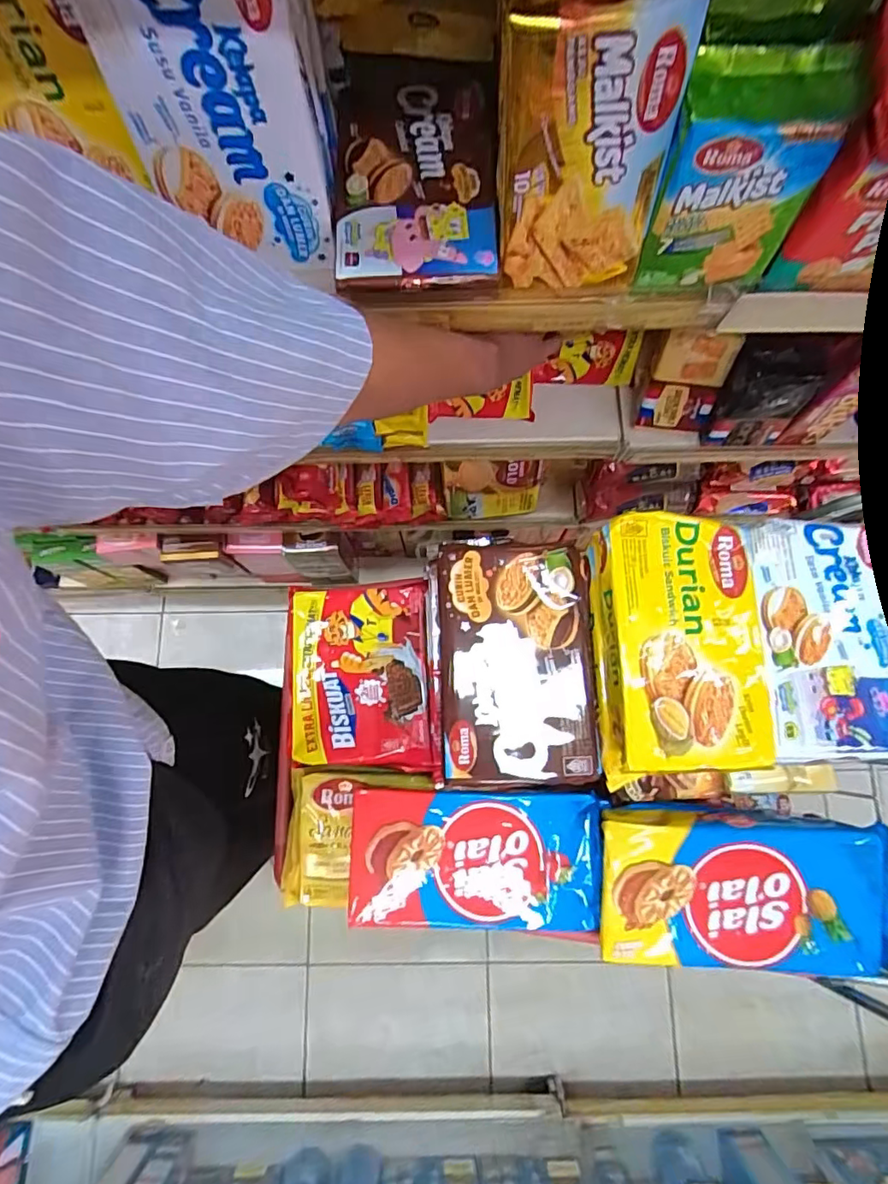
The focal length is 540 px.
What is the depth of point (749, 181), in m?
0.34
